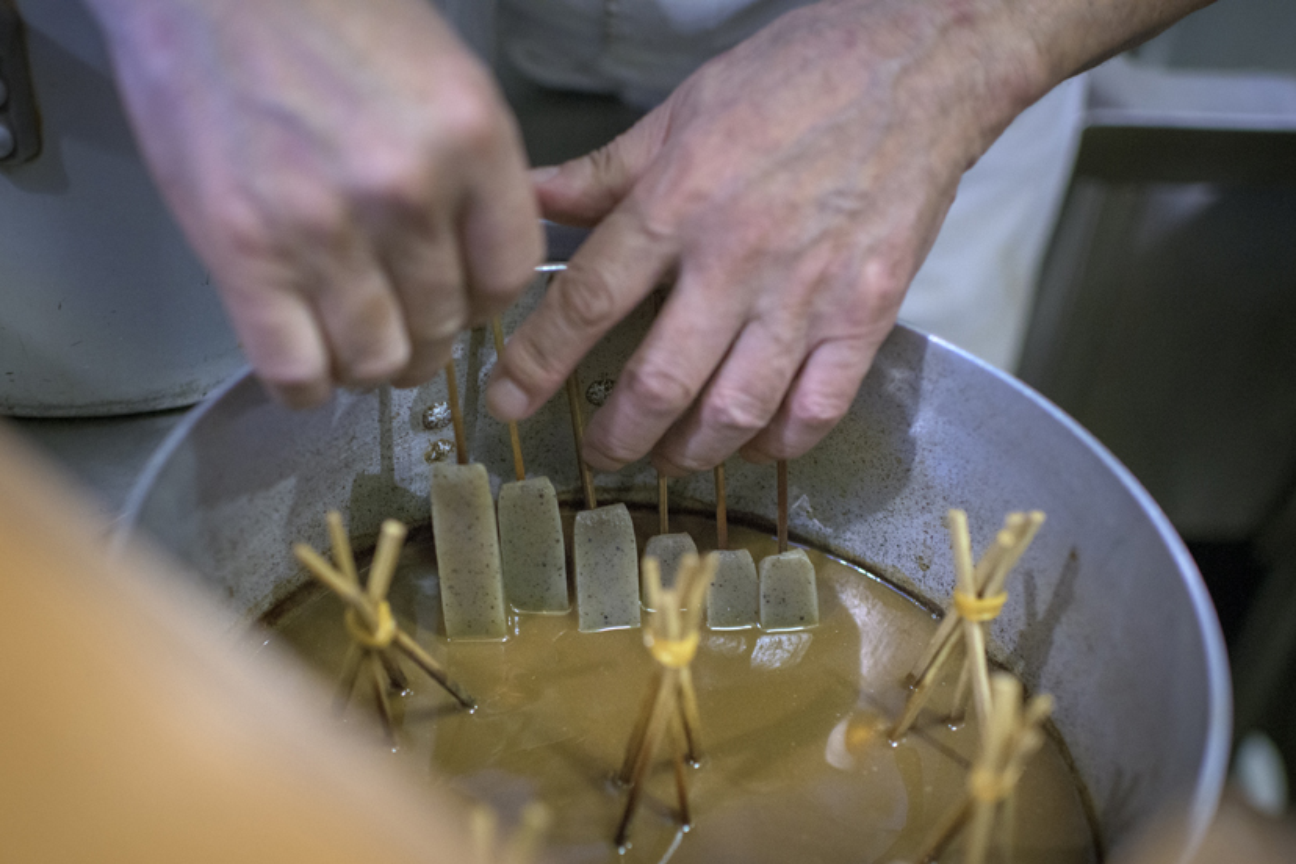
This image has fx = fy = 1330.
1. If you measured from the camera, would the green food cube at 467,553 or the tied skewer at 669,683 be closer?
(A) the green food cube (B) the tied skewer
B
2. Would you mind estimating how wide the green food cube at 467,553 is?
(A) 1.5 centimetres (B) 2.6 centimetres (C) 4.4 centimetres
B
